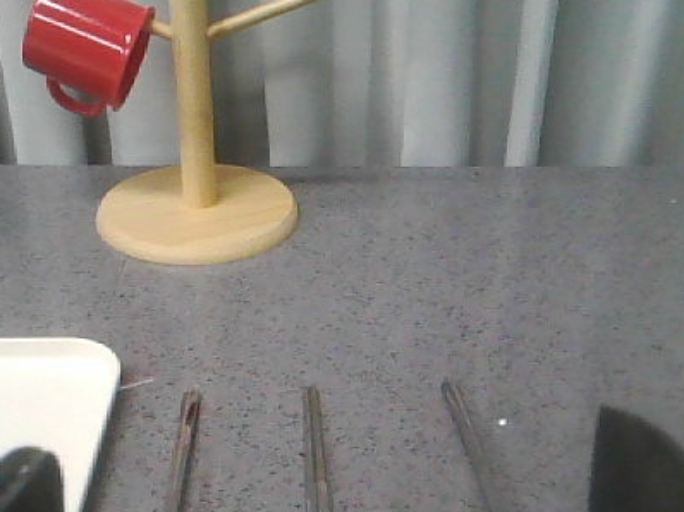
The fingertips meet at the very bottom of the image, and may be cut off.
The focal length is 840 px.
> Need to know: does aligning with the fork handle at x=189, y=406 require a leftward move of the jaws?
yes
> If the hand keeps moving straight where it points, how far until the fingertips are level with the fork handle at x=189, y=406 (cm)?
That'd be 30 cm.
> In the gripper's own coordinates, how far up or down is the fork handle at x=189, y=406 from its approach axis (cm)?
It's 15 cm down in the gripper's frame.
